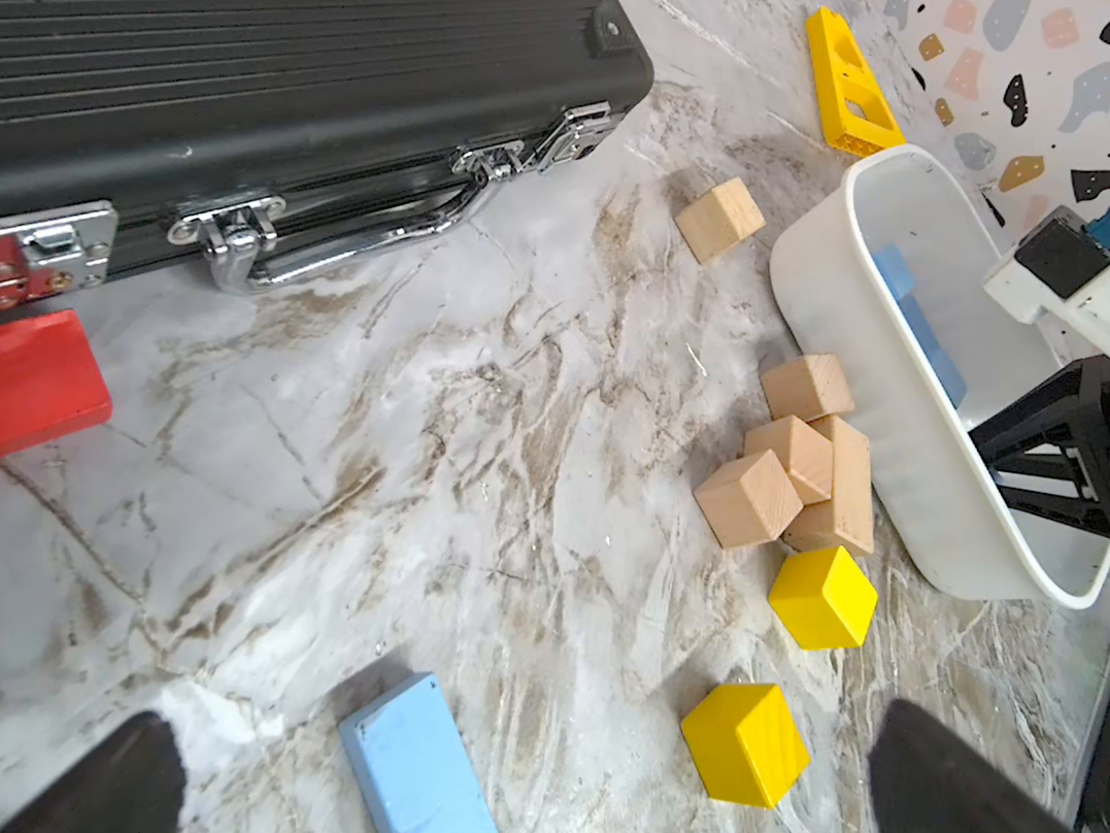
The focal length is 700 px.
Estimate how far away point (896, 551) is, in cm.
39.0
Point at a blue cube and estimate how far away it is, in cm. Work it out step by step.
Location: (403, 741)
Opposite edges: (377, 829), (480, 788)
Size in the image = √((480 − 377)² + (829 − 788)²) = 111 px
Real size ≈ 3.1 cm
Distance from the camera = focal length × real size ÷ size in the image = 700 × 3.1 ÷ 111 = 19.5 cm
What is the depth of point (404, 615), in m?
0.230
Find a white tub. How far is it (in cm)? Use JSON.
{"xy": [986, 552], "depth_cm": 35.1}
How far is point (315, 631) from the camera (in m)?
0.214
